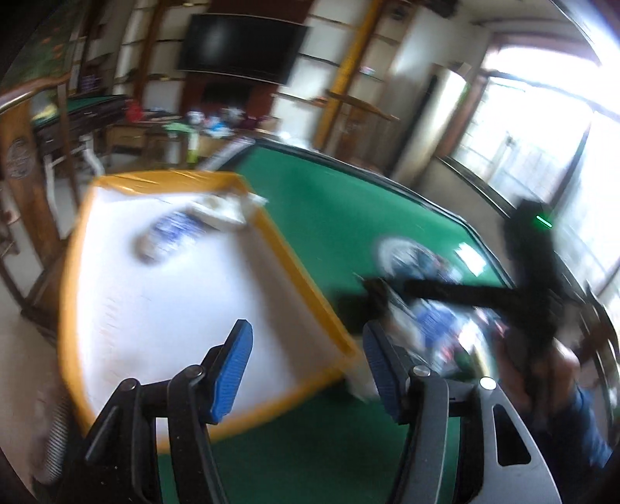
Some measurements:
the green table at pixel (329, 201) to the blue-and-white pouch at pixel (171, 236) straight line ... 35.1 cm
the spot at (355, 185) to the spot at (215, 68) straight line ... 220.7 cm
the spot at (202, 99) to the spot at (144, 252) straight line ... 256.7 cm
